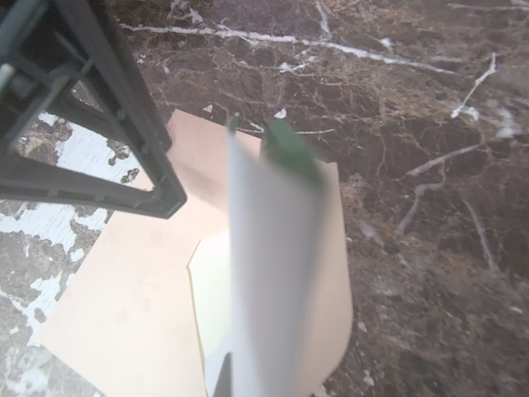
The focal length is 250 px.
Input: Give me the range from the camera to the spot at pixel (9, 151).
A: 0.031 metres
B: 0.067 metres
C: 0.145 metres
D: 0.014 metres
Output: B: 0.067 metres
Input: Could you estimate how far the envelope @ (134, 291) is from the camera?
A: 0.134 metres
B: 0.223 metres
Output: A: 0.134 metres
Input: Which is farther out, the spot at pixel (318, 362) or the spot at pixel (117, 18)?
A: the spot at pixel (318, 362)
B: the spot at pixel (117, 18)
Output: B: the spot at pixel (117, 18)
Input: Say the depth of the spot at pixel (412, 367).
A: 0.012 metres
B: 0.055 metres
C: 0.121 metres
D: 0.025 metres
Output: C: 0.121 metres
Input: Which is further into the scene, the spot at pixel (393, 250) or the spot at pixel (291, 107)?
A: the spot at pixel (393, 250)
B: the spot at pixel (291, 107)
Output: B: the spot at pixel (291, 107)
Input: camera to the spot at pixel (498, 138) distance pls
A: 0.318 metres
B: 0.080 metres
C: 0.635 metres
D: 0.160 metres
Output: D: 0.160 metres
